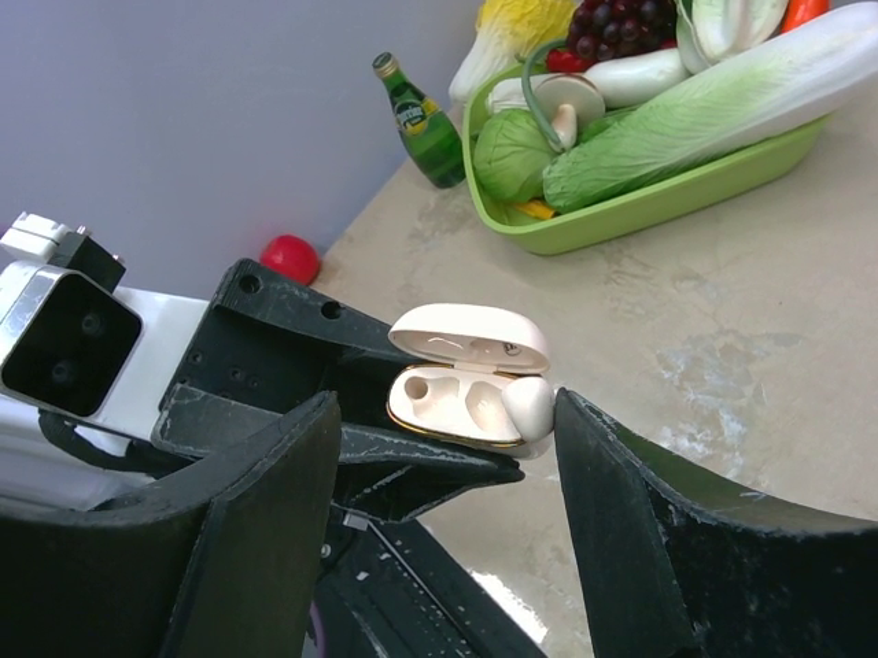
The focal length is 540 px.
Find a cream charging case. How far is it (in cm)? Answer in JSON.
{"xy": [480, 348], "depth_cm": 16.7}
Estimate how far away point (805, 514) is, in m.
0.065
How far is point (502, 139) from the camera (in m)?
0.573
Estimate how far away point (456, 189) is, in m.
0.727
